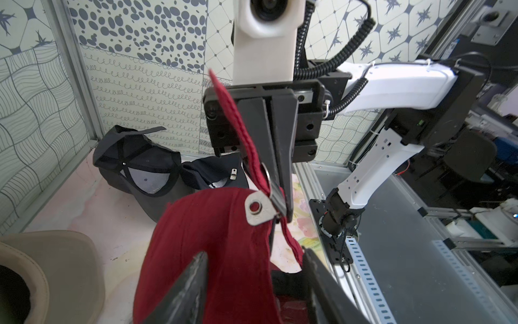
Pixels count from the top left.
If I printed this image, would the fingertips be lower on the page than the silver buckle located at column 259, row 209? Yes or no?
Yes.
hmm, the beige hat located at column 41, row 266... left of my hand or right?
left
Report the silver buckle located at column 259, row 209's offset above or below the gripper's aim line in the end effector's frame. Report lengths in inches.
up 0.9
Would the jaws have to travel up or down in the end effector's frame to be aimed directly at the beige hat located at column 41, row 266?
down
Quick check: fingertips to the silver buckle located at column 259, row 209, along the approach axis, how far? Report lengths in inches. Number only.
0.4
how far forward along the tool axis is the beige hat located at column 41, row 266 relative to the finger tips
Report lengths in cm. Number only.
12.9
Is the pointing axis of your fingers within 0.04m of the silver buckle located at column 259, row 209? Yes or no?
Yes.
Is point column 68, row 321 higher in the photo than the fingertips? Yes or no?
No.
